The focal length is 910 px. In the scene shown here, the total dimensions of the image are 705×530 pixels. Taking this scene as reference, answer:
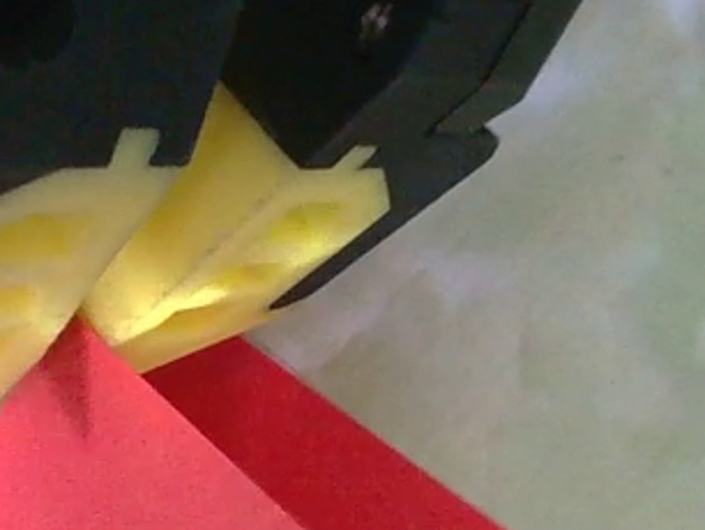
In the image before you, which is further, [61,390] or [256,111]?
[61,390]

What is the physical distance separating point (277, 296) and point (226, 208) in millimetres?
24

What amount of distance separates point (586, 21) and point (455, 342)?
6.0 centimetres

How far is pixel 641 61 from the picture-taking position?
155mm

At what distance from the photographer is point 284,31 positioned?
0.083 metres

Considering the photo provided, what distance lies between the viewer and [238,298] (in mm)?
109

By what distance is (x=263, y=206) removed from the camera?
8.8cm

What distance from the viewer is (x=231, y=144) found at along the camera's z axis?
9.0cm

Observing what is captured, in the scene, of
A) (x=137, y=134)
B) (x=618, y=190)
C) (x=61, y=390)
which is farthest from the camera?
(x=618, y=190)

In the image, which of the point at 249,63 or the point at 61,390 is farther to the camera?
the point at 61,390

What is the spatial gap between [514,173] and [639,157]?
0.019m

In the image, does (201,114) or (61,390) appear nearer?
(201,114)

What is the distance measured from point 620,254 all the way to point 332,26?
0.079 meters

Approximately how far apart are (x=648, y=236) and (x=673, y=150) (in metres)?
0.015

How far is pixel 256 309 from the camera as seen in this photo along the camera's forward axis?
11.5cm

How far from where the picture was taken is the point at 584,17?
0.530 feet

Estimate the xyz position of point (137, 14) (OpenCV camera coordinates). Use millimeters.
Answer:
(-14, -16, 59)

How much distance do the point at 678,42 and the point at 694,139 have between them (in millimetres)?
18

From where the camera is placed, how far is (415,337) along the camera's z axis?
147 mm

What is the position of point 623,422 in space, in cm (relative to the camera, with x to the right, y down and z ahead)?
(3.9, 2.3, 13.2)

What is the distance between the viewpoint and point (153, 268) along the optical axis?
10.0cm

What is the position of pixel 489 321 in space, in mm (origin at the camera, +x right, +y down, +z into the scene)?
(21, 9, 144)

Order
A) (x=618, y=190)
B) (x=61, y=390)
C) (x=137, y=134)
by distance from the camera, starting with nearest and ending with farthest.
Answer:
1. (x=137, y=134)
2. (x=61, y=390)
3. (x=618, y=190)
